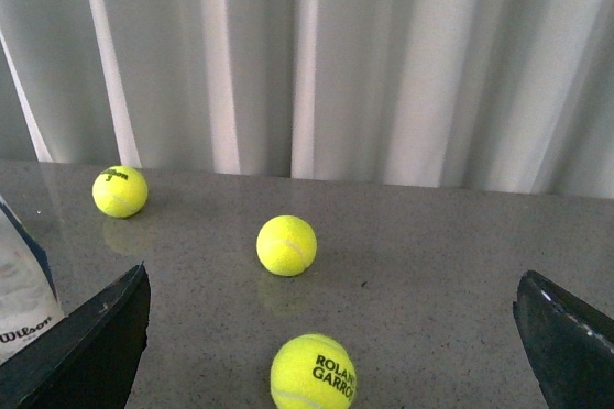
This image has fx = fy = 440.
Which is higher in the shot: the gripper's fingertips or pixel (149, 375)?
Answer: The gripper's fingertips are higher in the shot.
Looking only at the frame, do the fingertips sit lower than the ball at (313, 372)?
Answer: No.
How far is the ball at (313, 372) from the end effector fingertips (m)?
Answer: I estimate 0.249 m.
